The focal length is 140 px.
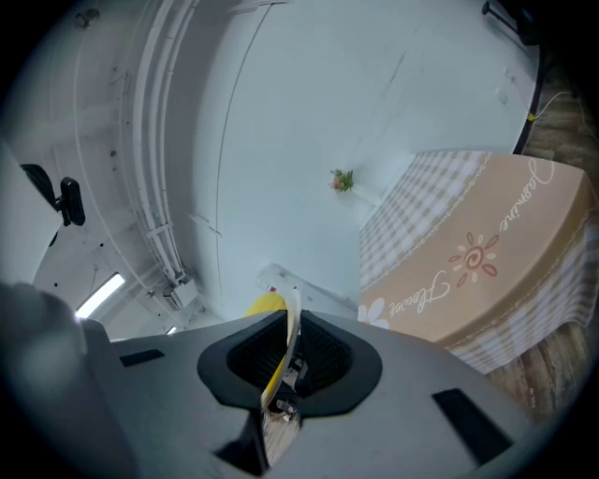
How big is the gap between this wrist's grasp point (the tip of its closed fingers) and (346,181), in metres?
0.745

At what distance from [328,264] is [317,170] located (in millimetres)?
783

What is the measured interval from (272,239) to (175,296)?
8.976 ft

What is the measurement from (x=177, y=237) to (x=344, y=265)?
2.499 metres

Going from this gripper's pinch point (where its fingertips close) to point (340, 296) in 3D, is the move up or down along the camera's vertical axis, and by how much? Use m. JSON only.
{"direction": "down", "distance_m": 0.567}

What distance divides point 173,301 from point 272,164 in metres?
3.415

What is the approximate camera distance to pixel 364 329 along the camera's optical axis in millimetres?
69

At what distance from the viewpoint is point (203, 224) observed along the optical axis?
1.464 metres

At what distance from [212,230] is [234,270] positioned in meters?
0.633

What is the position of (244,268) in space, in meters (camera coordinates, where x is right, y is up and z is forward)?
(-0.651, -0.379, 1.673)

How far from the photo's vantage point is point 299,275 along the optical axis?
142.3 cm

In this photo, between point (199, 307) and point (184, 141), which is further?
point (199, 307)

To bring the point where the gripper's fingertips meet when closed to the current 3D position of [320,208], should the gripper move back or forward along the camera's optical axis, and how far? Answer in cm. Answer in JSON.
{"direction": "forward", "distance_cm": 84.4}

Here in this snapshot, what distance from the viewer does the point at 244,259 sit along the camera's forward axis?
5.121ft

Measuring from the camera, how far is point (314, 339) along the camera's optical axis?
8.4cm

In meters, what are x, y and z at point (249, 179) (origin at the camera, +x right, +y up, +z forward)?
(-0.358, 0.450, 0.984)

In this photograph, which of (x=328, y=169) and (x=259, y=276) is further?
(x=259, y=276)

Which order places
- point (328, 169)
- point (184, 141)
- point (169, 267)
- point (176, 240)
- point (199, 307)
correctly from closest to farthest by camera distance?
point (328, 169) < point (184, 141) < point (169, 267) < point (176, 240) < point (199, 307)

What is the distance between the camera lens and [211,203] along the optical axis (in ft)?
4.110

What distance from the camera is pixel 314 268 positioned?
1.311 m

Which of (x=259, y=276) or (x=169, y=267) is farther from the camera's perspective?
(x=169, y=267)

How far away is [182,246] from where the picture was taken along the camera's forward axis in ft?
6.529

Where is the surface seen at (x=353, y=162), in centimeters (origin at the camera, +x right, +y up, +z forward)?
(32.0, 43.5, 71.0)

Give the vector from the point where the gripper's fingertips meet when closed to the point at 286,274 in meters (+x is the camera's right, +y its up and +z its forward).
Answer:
(-0.100, -0.329, 1.355)

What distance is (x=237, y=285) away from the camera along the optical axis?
6.642 ft

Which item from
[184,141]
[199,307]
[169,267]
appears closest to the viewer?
[184,141]

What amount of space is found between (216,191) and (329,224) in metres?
1.038
